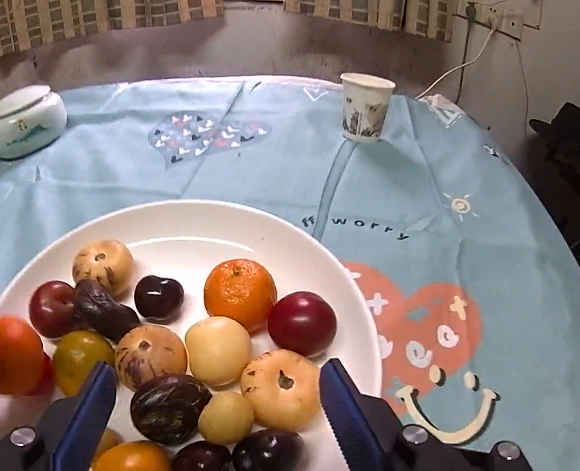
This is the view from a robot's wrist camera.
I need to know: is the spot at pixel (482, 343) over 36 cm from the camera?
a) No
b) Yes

a

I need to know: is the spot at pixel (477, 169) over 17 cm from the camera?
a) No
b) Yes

b

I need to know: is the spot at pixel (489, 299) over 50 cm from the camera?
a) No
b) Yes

a

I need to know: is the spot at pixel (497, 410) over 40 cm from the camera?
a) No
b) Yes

a

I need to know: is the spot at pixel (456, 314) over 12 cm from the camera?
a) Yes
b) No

a

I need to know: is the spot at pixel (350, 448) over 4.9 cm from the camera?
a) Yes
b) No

a

